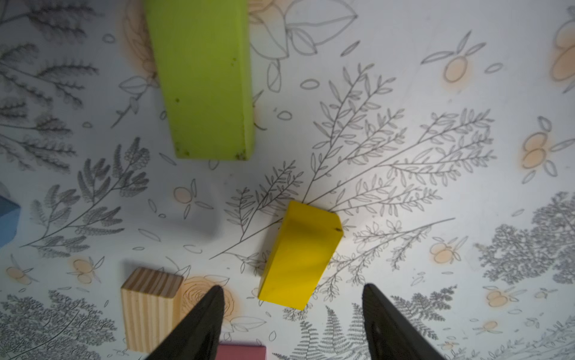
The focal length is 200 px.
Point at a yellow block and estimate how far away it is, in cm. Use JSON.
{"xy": [310, 234], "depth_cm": 9.5}
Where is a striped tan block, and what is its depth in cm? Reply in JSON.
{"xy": [150, 290], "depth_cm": 11.6}
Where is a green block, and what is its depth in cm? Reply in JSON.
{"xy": [198, 30], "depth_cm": 6.3}
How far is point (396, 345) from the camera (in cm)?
6.6
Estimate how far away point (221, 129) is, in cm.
7.5
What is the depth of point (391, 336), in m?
0.069
